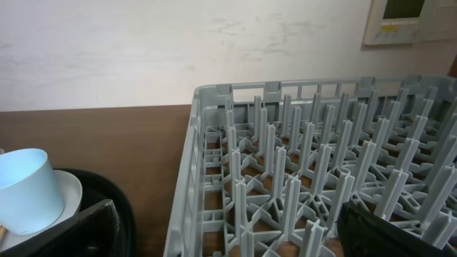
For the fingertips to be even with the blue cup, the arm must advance 12.5 cm.
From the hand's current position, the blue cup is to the left.
